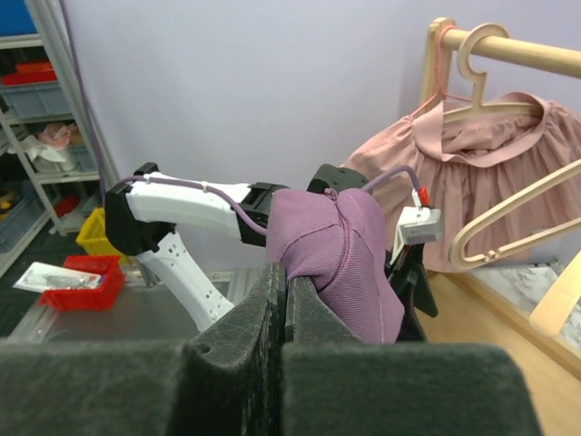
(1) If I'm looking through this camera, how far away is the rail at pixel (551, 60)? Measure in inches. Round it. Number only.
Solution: 18
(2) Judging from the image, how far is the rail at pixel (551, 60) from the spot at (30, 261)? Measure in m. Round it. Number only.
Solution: 2.72
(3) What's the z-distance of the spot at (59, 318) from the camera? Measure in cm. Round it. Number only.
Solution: 97
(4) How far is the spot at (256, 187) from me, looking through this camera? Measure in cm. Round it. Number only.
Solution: 53
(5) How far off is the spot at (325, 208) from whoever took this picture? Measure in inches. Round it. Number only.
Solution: 6
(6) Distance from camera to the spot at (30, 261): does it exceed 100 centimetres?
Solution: yes
